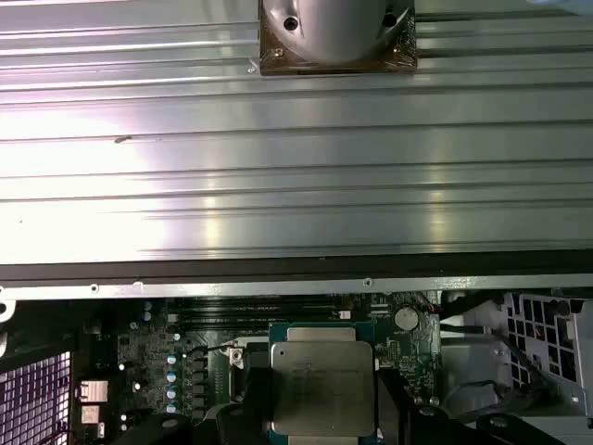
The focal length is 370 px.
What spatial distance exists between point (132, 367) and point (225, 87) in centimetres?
28.5

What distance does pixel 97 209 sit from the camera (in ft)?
1.23

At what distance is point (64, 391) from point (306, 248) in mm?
234

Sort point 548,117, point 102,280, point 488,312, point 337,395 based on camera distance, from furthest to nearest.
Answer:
point 548,117, point 488,312, point 102,280, point 337,395

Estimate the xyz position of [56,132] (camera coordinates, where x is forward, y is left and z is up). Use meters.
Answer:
(0.383, 0.252, 0.101)

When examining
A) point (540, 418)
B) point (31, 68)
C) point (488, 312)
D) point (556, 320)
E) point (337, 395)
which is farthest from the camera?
point (31, 68)

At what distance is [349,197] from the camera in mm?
367

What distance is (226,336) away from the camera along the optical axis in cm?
32.5

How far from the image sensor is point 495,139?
1.202 ft

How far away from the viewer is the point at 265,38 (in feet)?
1.23

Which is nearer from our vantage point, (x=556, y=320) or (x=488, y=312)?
(x=556, y=320)

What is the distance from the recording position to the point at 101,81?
1.270ft

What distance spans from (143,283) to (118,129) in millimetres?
261

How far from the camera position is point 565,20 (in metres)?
0.38

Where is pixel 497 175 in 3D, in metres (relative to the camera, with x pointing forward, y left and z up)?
(0.363, -0.201, 0.052)

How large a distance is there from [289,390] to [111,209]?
30.2 centimetres

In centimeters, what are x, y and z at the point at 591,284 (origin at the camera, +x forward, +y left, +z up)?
(17.8, -14.5, -2.7)

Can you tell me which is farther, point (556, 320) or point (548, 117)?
point (548, 117)

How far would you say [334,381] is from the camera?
0.491 ft

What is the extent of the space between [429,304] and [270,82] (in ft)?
0.88

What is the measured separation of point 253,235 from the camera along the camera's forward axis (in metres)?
0.37

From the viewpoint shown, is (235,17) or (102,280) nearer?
(102,280)

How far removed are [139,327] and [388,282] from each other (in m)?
0.25
